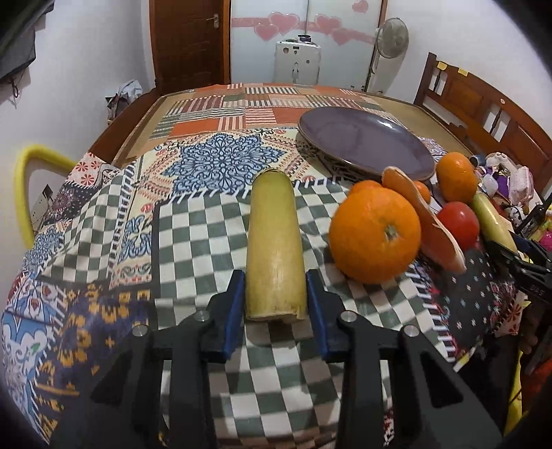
Question: What's the straight distance from the patterned cloth @ 220,159 over to the surface at 368,257?
Answer: 19.2cm

Question: How far does the patterned cloth @ 220,159 lie from the point of view of this shot?
Answer: 23.2cm

Question: The purple plate @ 365,145 — depth?
Answer: 25.6cm

Question: Range to the tomato @ 457,224?
Answer: 13.2cm

Question: Judging from the image, how far is the tomato @ 457,224 from the pomelo wedge @ 424,221?
Answer: 3.9cm

